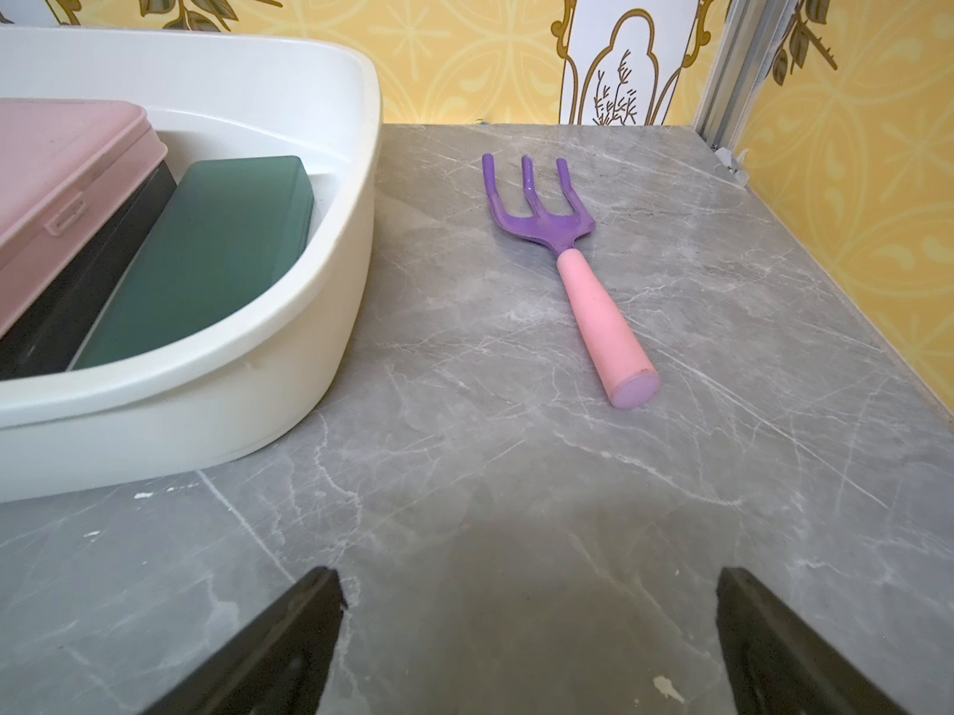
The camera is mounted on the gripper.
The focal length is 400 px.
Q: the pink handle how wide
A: approximately 2.3 cm
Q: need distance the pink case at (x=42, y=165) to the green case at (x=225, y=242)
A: approximately 8.3 cm
